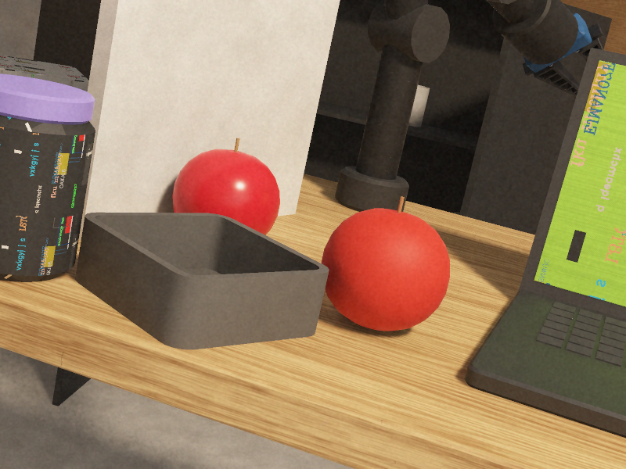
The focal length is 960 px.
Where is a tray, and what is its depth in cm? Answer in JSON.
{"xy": [199, 298], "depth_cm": 50.8}
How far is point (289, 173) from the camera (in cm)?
85.4
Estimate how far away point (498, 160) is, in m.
1.752
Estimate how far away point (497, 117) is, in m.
1.692
